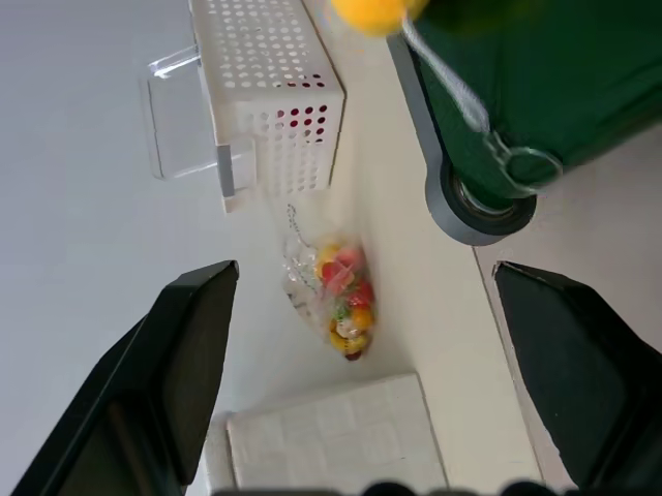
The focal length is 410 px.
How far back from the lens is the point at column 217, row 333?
The camera is separated from the point at column 217, row 333 by 0.084 metres.
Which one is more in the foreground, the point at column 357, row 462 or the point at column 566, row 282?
For the point at column 357, row 462 versus the point at column 566, row 282, closer to the camera is the point at column 566, row 282.
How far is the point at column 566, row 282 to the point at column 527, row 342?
distance from the point at column 566, row 282 to the point at column 527, row 342 is roughly 0.017 metres
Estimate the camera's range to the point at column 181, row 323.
In camera coordinates, the point at column 181, row 323 has a depth of 0.067 metres.
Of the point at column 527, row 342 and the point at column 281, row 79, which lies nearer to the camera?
Comparing the point at column 527, row 342 and the point at column 281, row 79, the smaller distance from the camera belongs to the point at column 527, row 342.
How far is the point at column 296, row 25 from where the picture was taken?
The point at column 296, row 25 has a depth from the camera of 0.461 metres.
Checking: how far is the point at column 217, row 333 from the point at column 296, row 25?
As the crow flies, the point at column 217, row 333 to the point at column 296, row 25 is 0.465 metres.
